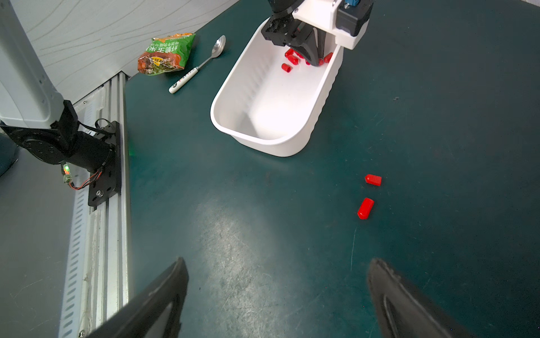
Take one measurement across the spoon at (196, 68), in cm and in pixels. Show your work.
True size ≈ 18.2 cm
Edges: (172, 93), (225, 40)
Apparent size = sqrt((225 - 172)^2 + (93 - 40)^2) = 75 px
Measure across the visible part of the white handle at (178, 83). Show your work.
True size ≈ 8.8 cm
Edges: (169, 92), (197, 69)
Apparent size = sqrt((197 - 169)^2 + (92 - 69)^2) = 36 px
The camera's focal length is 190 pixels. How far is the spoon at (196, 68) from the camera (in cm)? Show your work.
Distance = focal length * true size / apparent size = 190 * 18.2 / 75 = 46.1 cm
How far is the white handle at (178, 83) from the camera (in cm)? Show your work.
Distance = focal length * true size / apparent size = 190 * 8.8 / 36 = 46.4 cm
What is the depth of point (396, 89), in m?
0.30
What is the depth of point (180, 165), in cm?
37.0
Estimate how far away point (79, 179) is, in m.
0.43
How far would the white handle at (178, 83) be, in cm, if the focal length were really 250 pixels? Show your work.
Distance = focal length * true size / apparent size = 250 * 8.8 / 36 = 61.1 cm
